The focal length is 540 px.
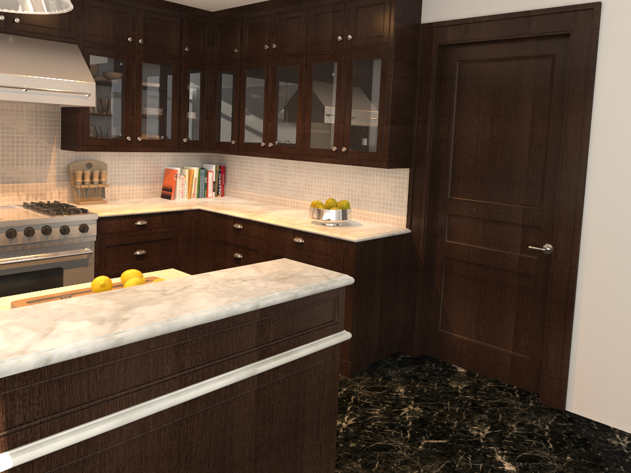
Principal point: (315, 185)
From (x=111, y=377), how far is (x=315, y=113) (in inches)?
120

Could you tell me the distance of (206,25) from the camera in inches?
190

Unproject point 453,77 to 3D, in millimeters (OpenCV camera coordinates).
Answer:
(933, -731, 3687)

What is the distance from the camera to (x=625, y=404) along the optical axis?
297 centimetres

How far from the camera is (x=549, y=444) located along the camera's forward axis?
2.82m

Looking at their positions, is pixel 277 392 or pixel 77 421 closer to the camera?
pixel 77 421

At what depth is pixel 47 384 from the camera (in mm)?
1097

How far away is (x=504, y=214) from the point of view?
348 centimetres

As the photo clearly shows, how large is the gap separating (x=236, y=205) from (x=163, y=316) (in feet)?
11.2

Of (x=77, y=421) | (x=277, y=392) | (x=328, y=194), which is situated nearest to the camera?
(x=77, y=421)

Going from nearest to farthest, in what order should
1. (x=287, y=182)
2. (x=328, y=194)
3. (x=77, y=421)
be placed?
1. (x=77, y=421)
2. (x=328, y=194)
3. (x=287, y=182)

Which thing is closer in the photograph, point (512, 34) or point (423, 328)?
point (512, 34)

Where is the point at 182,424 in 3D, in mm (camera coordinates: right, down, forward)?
(-331, 594, 1348)

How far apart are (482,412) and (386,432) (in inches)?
25.4

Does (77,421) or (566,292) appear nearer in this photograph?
(77,421)

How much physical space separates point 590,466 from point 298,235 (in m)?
2.11

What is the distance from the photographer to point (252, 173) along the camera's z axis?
502 cm

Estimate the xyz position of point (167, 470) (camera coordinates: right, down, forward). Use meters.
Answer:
(-0.36, 0.70, 1.33)

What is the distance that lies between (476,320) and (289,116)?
2.03 m

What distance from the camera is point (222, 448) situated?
4.76 ft

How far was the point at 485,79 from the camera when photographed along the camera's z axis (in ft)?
11.6

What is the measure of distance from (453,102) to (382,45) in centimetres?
62

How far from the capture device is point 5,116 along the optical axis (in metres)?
3.98
